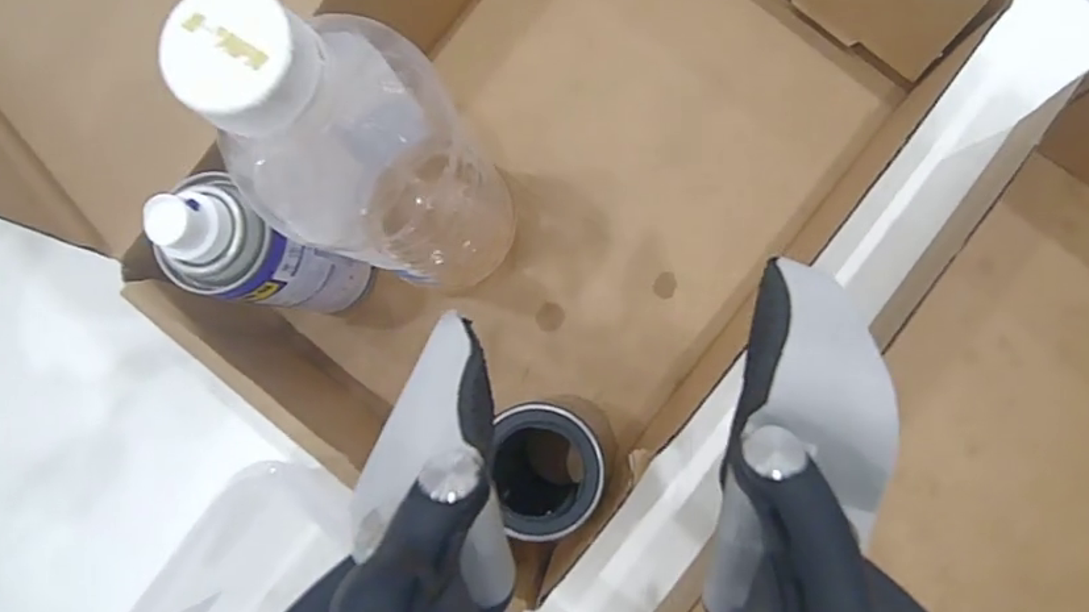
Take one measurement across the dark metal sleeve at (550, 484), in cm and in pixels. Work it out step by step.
Physical size ≈ 5.1 cm
Edges: (550, 403), (550, 544)
Size in the image = 544 - 403 = 141 px
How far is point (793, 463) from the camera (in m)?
0.085
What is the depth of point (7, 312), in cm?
31.4
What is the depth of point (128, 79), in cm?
26.7
